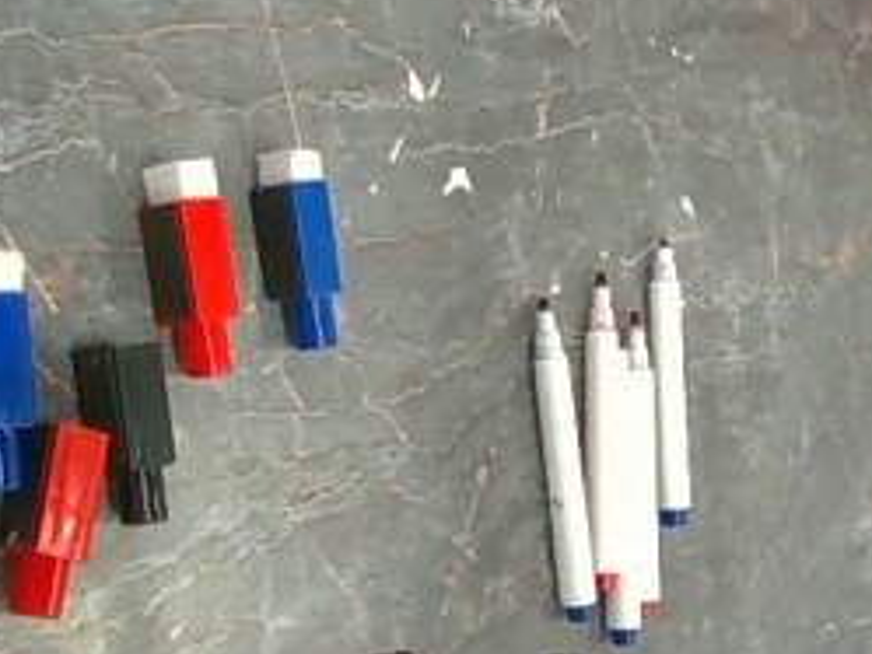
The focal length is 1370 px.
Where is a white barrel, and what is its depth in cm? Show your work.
Pixel: (555, 379)
Edges: (542, 302), (582, 621)
Apparent span = √((582 - 542)² + (621 - 302)²) = 321 px
Real span ≈ 8.5 cm
Distance = focal length · real span / apparent span = 1370 · 8.5 / 321 = 36.3 cm
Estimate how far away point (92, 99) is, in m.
0.25
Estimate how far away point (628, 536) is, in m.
0.38
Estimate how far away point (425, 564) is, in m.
0.33
